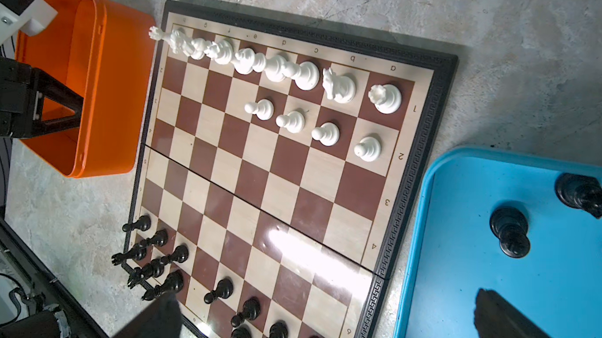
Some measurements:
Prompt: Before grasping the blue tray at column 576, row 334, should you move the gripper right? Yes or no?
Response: yes

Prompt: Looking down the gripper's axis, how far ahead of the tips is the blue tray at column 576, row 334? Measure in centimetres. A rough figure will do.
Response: 4 cm

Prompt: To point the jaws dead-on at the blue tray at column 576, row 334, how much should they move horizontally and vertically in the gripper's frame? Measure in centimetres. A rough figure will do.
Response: 14 cm right, 8 cm down

